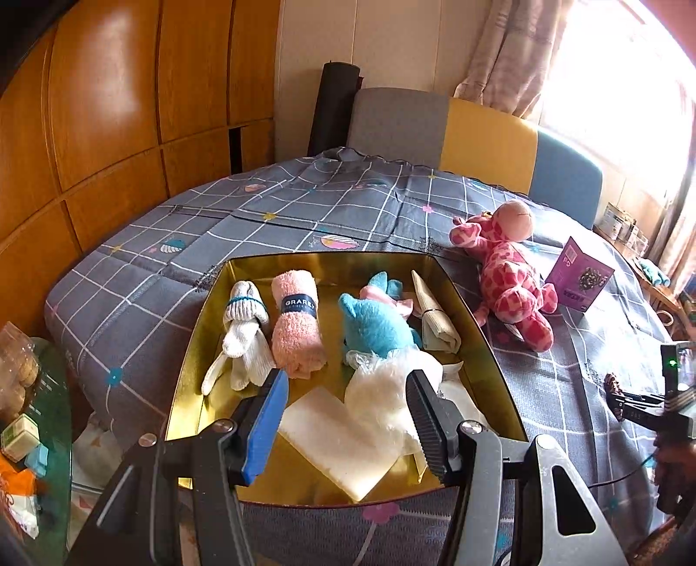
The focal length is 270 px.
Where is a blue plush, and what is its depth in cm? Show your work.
Location: (374, 327)
Edges: (342, 323), (411, 330)
Apparent size = sqrt((411 - 342)^2 + (330 - 323)^2) = 69 px
Physical size: about 6.0 cm
Distance = focal length * physical size / apparent size = 270 * 6.0 / 69 = 23.5 cm
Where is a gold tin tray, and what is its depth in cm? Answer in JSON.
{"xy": [192, 362], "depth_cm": 21.0}
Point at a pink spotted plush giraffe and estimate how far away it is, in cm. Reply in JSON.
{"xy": [509, 279], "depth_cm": 28.1}
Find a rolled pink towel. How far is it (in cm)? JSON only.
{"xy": [296, 327], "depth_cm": 24.7}
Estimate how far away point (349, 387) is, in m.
0.20
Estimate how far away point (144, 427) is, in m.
0.19
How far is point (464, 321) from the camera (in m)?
0.27
